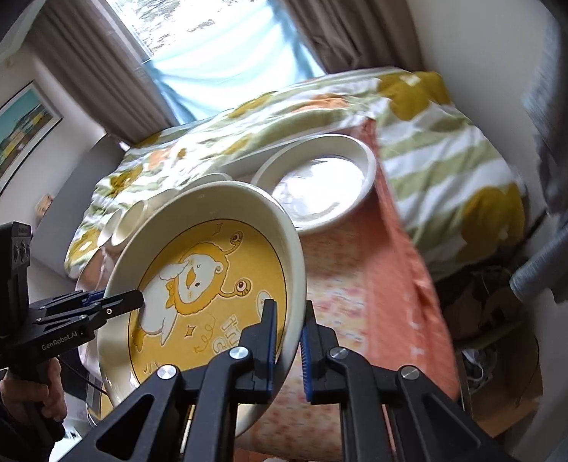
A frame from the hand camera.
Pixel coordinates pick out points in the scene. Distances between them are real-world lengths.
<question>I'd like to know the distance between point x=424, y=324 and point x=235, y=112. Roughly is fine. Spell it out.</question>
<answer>One thousand two hundred thirty-three millimetres.</answer>
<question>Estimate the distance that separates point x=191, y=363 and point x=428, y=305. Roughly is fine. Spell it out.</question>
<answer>One hundred eighty-four millimetres.</answer>
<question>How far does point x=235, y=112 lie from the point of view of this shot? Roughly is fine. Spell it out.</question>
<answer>One thousand one hundred one millimetres.</answer>
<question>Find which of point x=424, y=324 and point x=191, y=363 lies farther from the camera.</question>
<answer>Point x=424, y=324.</answer>
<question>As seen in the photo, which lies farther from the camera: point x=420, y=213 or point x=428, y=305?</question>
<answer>Point x=420, y=213.</answer>
